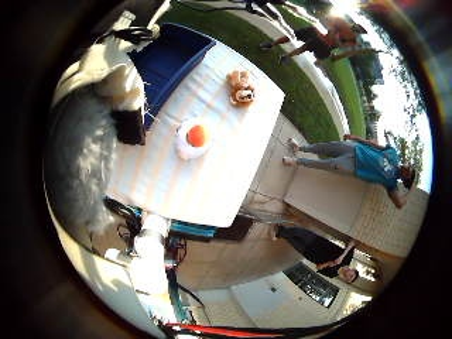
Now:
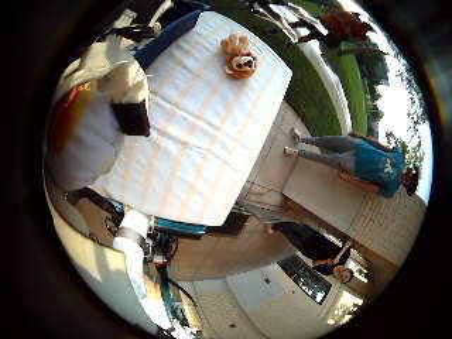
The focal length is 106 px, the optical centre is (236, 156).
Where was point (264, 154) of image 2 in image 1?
[264, 165]
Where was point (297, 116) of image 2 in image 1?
[294, 126]
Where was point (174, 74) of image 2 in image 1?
[191, 104]
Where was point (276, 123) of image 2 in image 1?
[274, 134]
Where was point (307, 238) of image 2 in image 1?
[310, 241]
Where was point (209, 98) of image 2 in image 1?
[219, 124]
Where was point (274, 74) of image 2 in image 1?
[269, 98]
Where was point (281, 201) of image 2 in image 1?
[283, 209]
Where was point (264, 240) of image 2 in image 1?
[269, 248]
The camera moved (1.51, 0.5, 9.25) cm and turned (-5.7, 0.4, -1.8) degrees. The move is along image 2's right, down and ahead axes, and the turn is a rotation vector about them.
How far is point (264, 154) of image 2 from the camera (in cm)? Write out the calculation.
Same point in image 1: (264, 165)
Lens distortion: small
With the camera's turn undone = (264, 165) rotated by (5.7, -0.4, 1.8) degrees = (263, 155)
Disparity in x = 263 - 264 = -1 px, too small to triangulate
Estimated depth ≈ 135.8 cm
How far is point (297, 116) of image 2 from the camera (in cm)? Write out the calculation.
Same point in image 1: (294, 126)
Lens distortion: too large to triangulate
Estimated depth ≈ 150.6 cm
